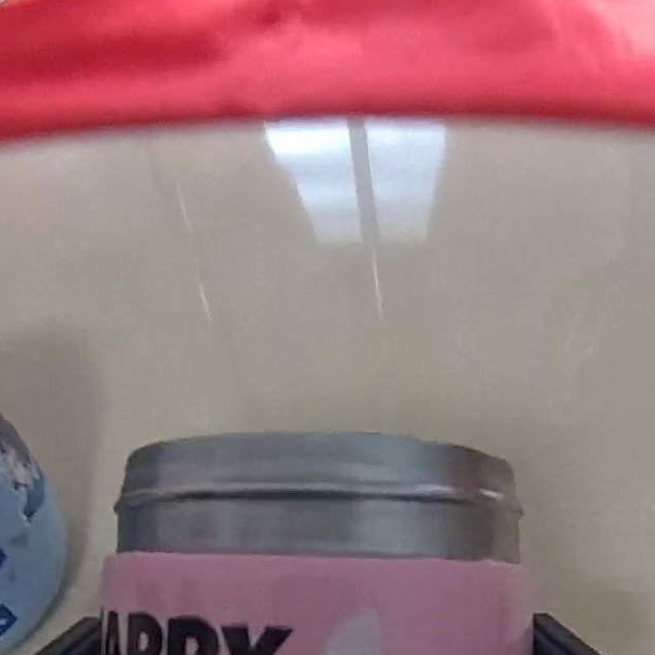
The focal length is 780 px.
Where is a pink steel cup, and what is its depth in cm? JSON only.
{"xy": [315, 633], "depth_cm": 9.7}
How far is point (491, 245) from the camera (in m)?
0.319
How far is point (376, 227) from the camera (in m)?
0.338
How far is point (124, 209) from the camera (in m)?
0.381
